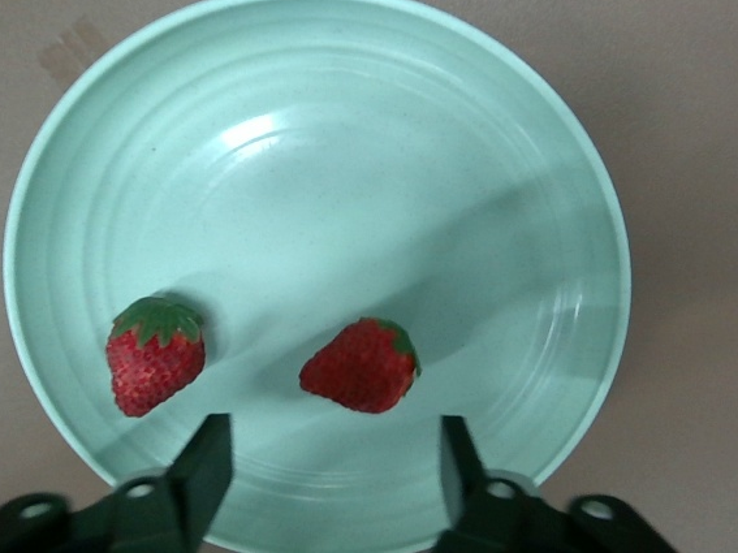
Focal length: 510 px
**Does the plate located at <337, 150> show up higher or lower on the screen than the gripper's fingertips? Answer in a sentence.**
In the picture, the plate located at <337, 150> appears higher than the gripper's fingertips.

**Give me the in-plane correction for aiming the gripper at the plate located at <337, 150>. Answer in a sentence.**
Aligning the claw with the plate located at <337, 150> in the gripper's own frame takes 0 cm to the right and 9 cm up.

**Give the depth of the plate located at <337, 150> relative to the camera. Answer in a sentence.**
Looking through the camera, the plate located at <337, 150> is about 17 cm away.

